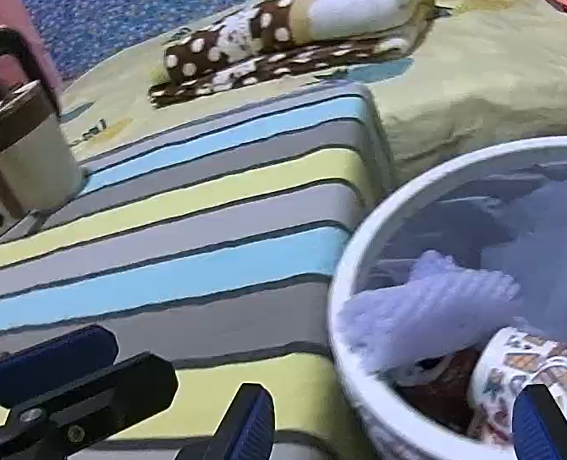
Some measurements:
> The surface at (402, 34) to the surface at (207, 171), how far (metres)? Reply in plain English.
Around 0.457 meters, point to point.
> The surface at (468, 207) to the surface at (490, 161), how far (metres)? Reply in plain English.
Around 0.034 meters, point to point.
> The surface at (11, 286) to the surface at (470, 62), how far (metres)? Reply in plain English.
Around 0.617 meters, point to point.
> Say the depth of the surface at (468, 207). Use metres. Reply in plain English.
Its depth is about 0.333 meters.
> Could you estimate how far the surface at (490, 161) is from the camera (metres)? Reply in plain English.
I'd say 0.322 meters.
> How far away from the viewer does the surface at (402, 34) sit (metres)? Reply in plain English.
About 0.762 meters.
